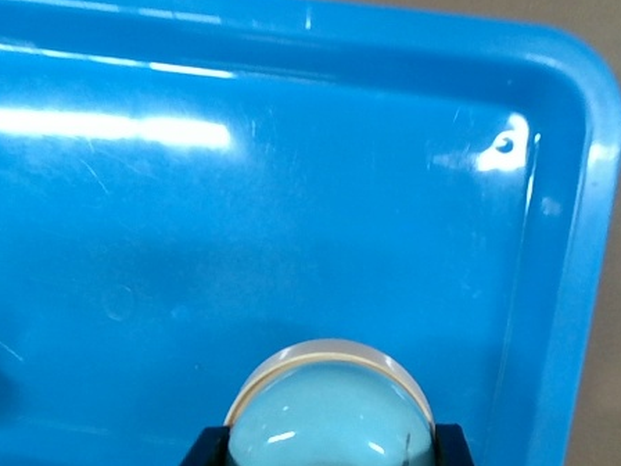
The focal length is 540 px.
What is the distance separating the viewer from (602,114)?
7.03 inches

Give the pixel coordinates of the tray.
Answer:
(584,264)

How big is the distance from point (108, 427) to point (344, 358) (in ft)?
0.524

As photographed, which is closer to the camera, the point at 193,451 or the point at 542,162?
the point at 193,451

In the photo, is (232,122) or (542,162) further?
(232,122)

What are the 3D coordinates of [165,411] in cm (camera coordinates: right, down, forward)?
(-6.6, 8.2, 25.1)

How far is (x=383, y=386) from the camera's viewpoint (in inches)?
5.48

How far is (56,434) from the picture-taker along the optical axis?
26.3cm

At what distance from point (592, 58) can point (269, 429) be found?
16.0 centimetres

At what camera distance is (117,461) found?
258 mm

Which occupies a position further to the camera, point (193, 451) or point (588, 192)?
point (588, 192)

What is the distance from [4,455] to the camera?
0.270 metres

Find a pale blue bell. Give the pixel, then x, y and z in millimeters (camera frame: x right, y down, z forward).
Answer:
(336, 405), at (6, 43, 133)

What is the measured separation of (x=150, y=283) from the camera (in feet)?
0.816

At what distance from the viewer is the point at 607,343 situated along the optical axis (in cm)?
21.0

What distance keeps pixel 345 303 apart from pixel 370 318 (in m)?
0.013

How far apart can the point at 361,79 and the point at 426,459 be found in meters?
0.150

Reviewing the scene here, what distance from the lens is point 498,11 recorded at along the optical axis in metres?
0.214

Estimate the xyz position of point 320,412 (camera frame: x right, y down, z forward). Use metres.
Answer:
(0.003, 0.045, 0.132)
